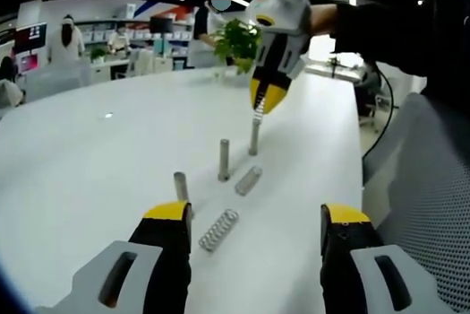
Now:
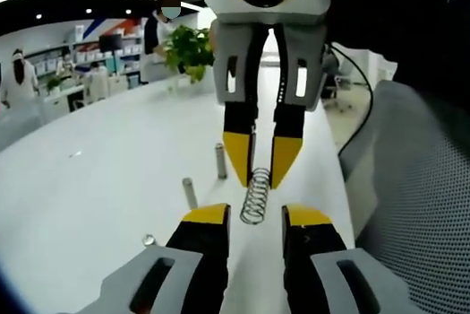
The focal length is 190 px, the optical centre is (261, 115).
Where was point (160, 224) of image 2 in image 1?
[187, 181]
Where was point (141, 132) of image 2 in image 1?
[183, 107]
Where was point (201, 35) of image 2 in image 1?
[254, 31]
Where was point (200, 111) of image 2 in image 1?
[243, 100]
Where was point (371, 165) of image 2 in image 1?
[390, 170]
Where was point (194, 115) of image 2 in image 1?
[236, 102]
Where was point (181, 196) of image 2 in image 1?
[212, 162]
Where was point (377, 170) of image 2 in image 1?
[394, 174]
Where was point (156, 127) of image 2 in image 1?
[198, 105]
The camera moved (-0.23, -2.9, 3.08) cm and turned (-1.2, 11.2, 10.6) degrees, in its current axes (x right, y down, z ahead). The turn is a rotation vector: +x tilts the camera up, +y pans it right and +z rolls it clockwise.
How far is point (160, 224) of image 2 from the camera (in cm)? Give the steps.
Same point in image 1: (187, 181)
Lens distortion: too large to triangulate
Depth by eye ≈ 18.2 cm
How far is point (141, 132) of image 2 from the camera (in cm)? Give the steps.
Same point in image 1: (183, 107)
Lens distortion: too large to triangulate
Depth by eye ≈ 44.5 cm
